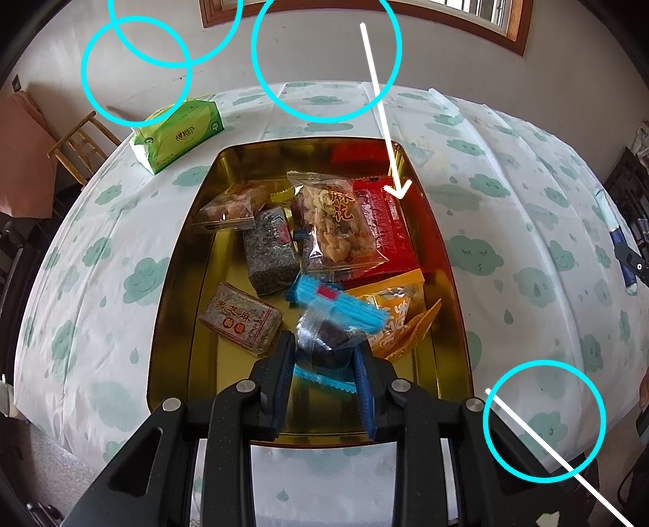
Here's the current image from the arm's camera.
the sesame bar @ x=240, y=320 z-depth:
0.149 m
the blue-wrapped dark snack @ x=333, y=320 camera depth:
0.111 m
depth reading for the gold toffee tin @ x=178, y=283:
0.149 m
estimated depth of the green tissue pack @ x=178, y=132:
0.268 m
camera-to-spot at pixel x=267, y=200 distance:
0.202 m
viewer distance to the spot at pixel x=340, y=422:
0.140 m
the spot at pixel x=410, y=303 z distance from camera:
0.139 m
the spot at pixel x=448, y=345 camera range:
0.134 m
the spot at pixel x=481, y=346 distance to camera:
0.160 m
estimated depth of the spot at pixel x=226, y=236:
0.214 m
